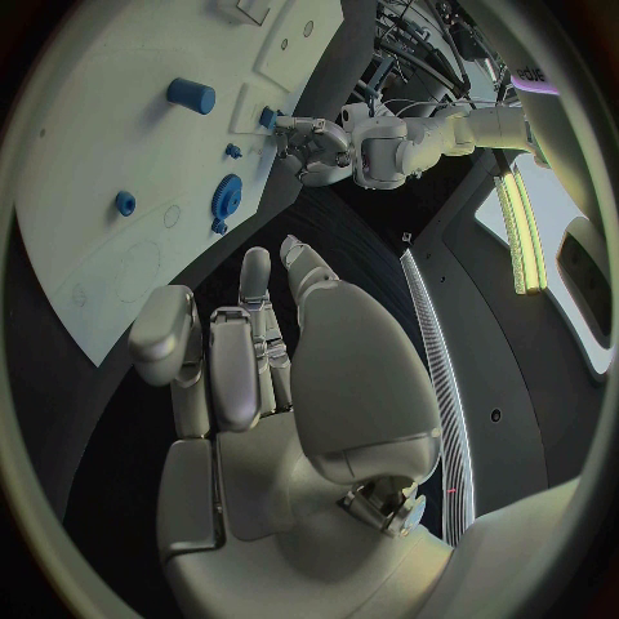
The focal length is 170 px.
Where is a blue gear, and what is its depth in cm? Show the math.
Position in the image: (226, 199)
Endpoints: (213, 225), (237, 177)
Apparent span = √((237 - 213)² + (225 - 177)²) = 54 px
True span ≈ 7.3 cm
Depth = focal length · true span / apparent span = 170 · 7.3 / 54 = 23.0 cm
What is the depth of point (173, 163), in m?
0.12
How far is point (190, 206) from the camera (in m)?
0.17
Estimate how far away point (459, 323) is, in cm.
150.9
